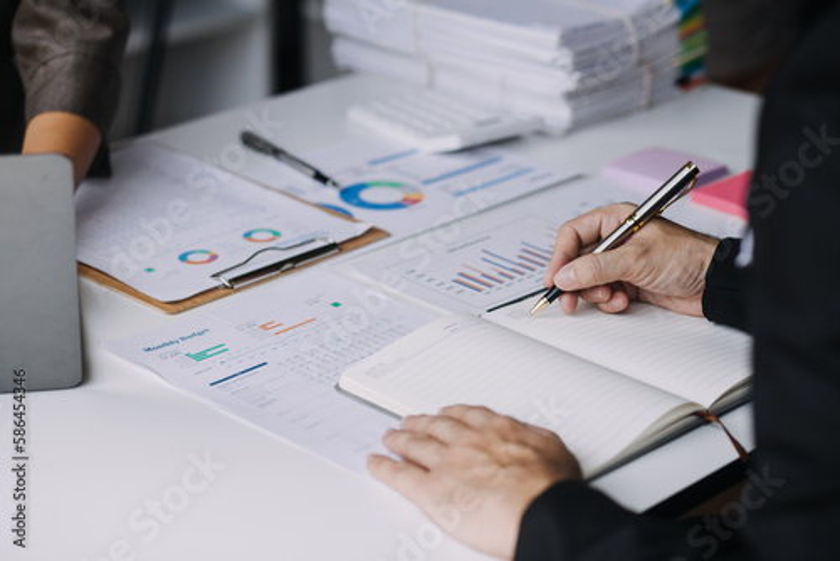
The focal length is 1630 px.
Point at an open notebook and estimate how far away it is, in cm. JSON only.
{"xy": [565, 373], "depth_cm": 93.4}
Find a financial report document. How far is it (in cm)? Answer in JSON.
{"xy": [407, 182], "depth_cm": 125.3}
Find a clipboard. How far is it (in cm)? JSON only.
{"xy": [244, 277], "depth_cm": 107.7}
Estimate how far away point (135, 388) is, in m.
0.964
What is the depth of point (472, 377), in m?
0.937
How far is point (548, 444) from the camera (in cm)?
87.1
